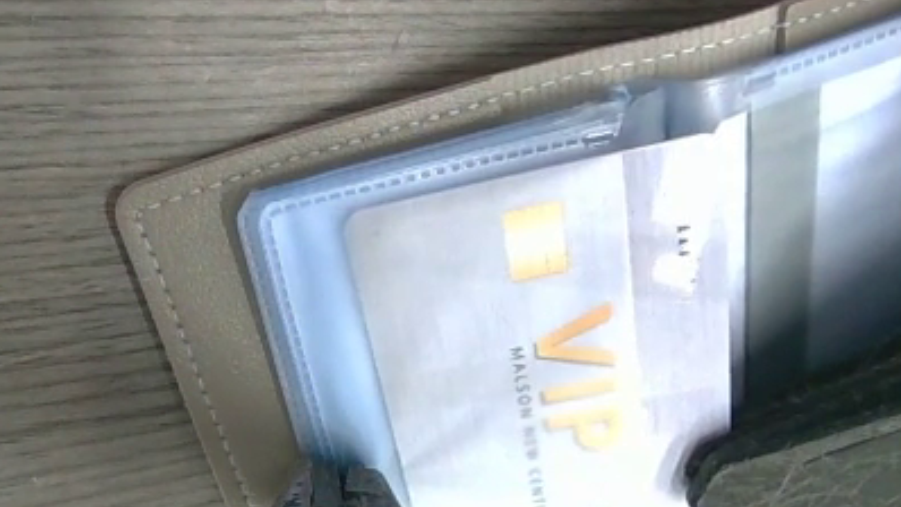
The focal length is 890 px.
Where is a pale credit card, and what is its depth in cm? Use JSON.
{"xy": [544, 306], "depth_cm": 13.2}
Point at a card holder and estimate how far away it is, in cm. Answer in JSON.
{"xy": [170, 216], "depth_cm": 12.8}
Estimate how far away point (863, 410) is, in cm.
13.4
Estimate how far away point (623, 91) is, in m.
0.127
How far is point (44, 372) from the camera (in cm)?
12.9
